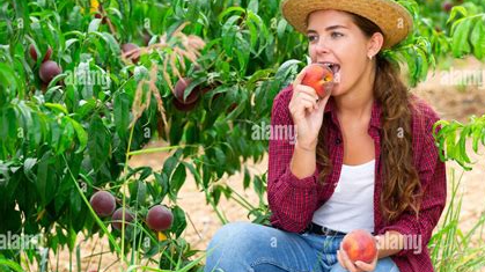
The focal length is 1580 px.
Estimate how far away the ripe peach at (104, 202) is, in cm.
547.2
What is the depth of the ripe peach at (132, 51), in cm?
617.1
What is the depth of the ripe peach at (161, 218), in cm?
553.2
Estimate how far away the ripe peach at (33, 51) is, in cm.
566.4
